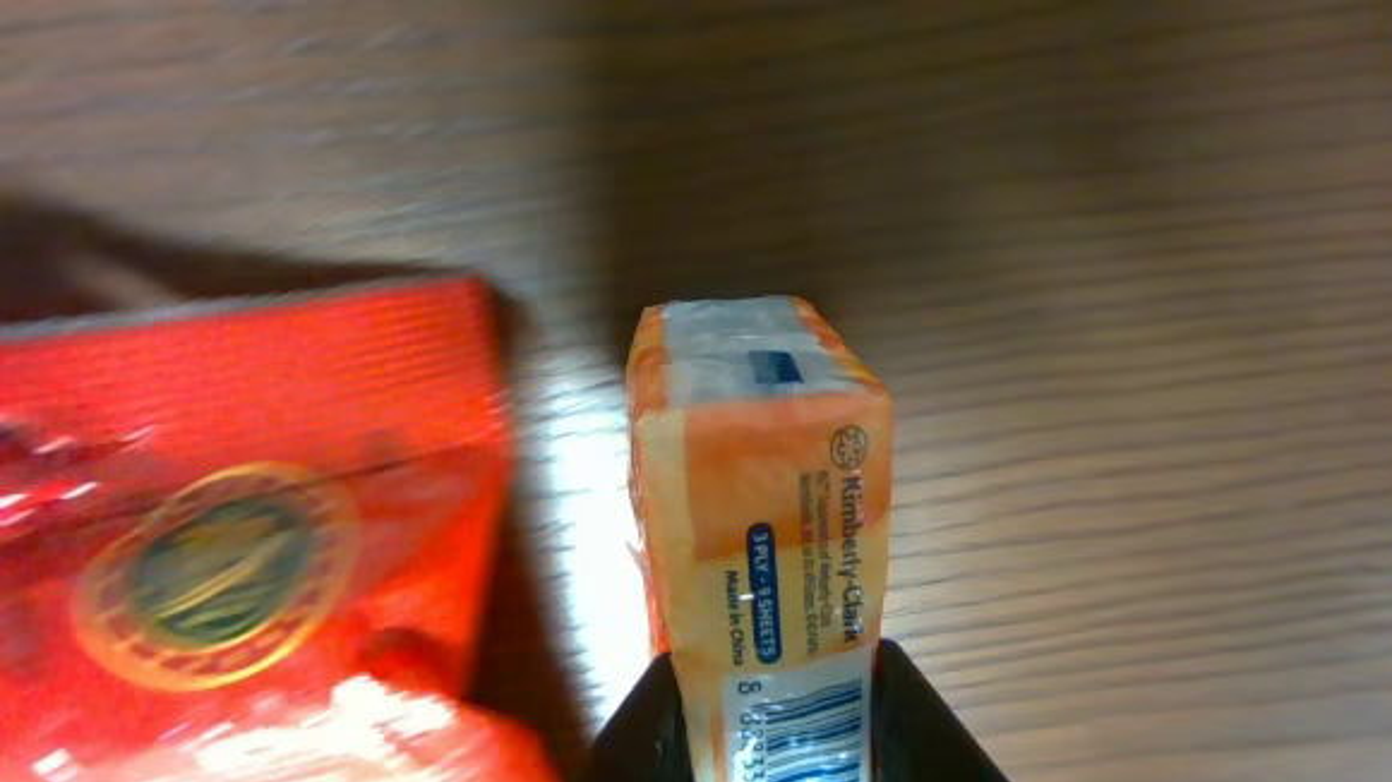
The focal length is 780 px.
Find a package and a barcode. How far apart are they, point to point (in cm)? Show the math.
Package: pixel (759, 408), depth ≈ 7.1 cm
Barcode: pixel (812, 723), depth ≈ 8.0 cm
Offset across the image ≈ 3.2 cm
Depth offset = 8.0 − 7.1 = 0.9 cm
Total distance = √(offset across the image² + depth offset²) = √(3.2² + 0.9²) = 3.3 cm
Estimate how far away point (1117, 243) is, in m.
0.122
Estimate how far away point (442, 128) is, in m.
0.107
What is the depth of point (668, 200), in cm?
11.3
